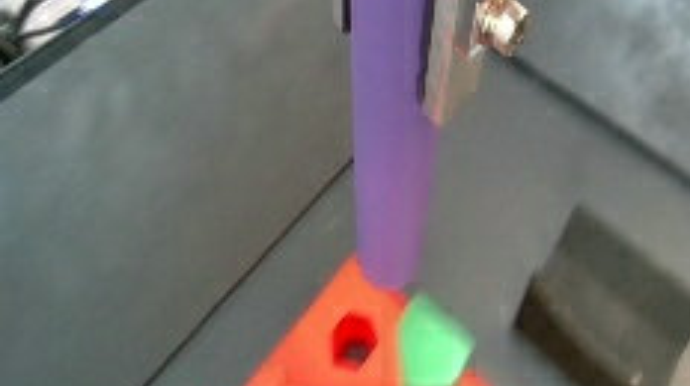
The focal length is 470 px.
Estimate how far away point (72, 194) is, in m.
0.37
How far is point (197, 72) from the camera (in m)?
0.43
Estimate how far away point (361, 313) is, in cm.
38.0
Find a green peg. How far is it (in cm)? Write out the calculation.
Position in the image: (435, 348)
Opposite edges: (402, 371), (462, 371)
Span in pixels = 462 - 402 = 60 px
Real span ≈ 3.2 cm
Distance from the camera = focal length * real span / span in pixels = 470 * 3.2 / 60 = 25.1 cm
